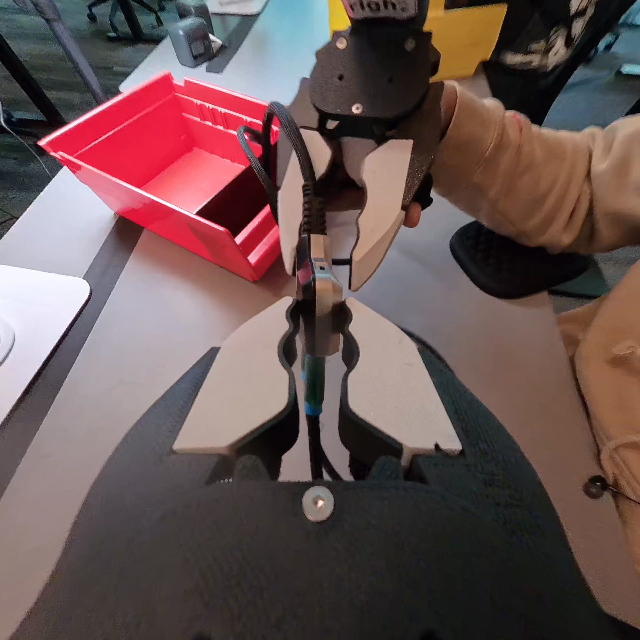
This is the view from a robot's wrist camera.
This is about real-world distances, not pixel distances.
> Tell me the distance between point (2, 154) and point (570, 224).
Approximately 267.7 cm
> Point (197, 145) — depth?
Approximately 47.5 cm
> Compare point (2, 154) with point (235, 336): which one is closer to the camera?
Point (235, 336)
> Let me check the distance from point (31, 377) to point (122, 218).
Approximately 24.4 cm
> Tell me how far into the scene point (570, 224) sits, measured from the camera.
Approximately 31.1 cm
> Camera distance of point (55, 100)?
Approximately 188.9 cm
